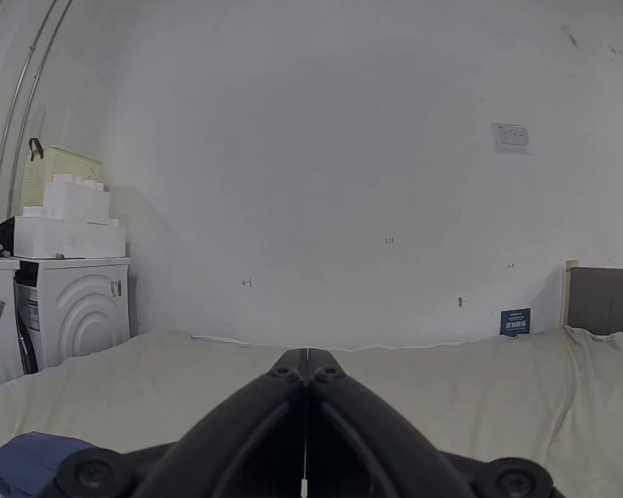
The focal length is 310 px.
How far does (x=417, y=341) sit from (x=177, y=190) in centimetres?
136.7

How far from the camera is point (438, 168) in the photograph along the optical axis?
131.8 cm

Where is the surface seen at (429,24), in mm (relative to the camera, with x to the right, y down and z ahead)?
(666, -1243, 1320)

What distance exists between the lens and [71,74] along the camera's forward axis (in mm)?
1483

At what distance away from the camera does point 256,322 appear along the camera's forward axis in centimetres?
137.8

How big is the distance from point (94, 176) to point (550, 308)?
7.926ft

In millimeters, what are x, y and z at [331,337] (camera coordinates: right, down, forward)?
(90, 401, 1342)

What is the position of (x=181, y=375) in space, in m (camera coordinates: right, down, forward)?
(-0.397, 0.397, 0.849)

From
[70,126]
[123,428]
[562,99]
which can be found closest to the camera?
[123,428]

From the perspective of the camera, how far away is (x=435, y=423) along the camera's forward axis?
602 millimetres

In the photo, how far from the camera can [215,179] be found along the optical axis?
1420 mm

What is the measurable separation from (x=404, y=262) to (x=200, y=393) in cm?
97.6

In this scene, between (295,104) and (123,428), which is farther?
(295,104)

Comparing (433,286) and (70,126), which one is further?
(70,126)

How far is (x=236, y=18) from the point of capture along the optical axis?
1.43 m

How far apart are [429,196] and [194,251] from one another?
1.14 metres

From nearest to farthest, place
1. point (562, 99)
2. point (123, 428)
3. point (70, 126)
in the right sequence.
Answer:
point (123, 428) → point (562, 99) → point (70, 126)

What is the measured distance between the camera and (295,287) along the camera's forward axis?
1.36 metres

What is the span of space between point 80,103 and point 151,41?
64.8 centimetres

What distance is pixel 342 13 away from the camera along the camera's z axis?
136.5 centimetres

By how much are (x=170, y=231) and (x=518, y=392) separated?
1572 mm

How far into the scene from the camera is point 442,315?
129.9cm
